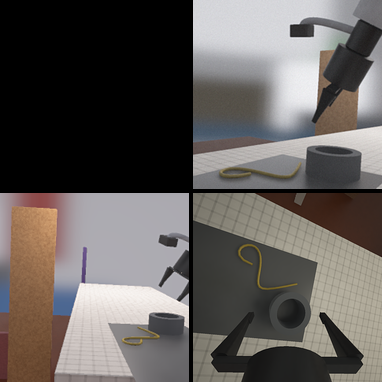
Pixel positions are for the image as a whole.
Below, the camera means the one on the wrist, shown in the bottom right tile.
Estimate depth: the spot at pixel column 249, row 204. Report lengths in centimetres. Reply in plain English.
25.0 cm or so.
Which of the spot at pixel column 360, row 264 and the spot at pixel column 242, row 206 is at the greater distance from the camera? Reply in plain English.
The spot at pixel column 360, row 264 is the more distant one.
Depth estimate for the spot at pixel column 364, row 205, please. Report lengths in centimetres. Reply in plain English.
Somewhere near 163.8 cm.
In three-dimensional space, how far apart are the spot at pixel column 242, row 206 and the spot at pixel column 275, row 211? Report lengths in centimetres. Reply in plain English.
Around 9.4 cm.
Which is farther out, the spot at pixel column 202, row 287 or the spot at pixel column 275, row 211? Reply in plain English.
It would be the spot at pixel column 275, row 211.
